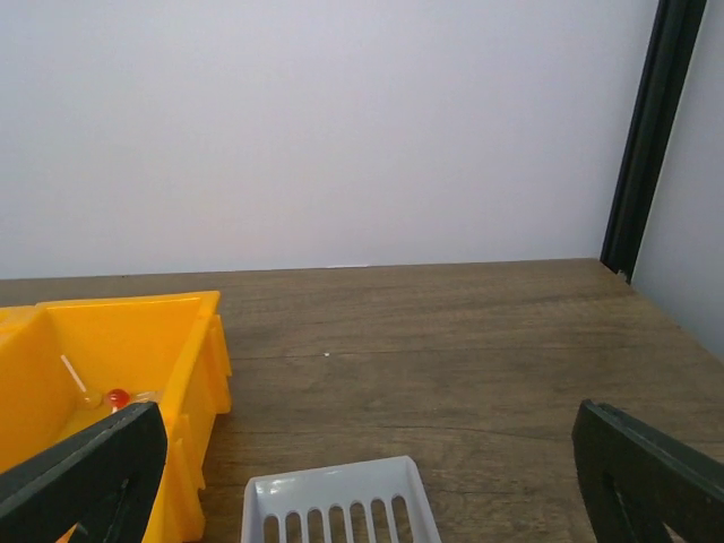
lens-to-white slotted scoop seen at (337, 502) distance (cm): 22.5
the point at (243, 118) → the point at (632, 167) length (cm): 42.9
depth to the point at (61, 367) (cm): 29.2
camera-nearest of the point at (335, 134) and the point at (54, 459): point at (54, 459)
